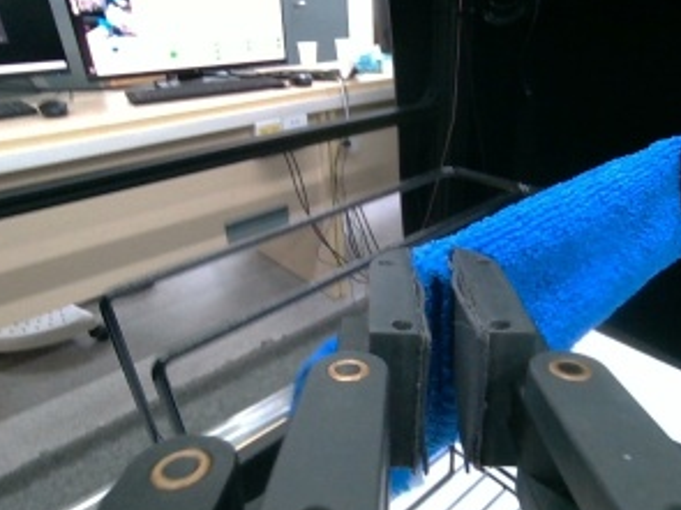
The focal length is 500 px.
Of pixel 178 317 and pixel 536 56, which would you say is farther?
pixel 178 317

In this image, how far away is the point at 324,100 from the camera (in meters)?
1.480

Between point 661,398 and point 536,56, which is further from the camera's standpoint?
point 536,56

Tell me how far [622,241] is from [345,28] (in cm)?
520.2

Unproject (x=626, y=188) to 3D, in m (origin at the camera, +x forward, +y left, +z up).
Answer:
(0.147, -0.088, 0.021)

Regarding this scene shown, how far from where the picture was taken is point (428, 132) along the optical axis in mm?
1372

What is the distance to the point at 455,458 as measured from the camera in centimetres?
41.6

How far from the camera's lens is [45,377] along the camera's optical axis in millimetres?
1512

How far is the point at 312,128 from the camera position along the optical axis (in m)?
1.144

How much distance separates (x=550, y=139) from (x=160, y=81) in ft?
3.734

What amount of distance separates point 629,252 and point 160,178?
3.039 feet

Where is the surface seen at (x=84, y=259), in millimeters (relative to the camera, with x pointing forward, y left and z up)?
(1252, 616, -12)

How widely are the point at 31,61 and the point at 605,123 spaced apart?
1470mm

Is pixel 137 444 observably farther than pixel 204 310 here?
No

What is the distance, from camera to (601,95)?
1182mm

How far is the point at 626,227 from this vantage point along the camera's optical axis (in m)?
0.146

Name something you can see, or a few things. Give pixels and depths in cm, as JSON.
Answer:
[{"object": "blue cloth", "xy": [569, 245], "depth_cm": 13.0}]

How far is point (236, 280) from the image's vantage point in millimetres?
1950
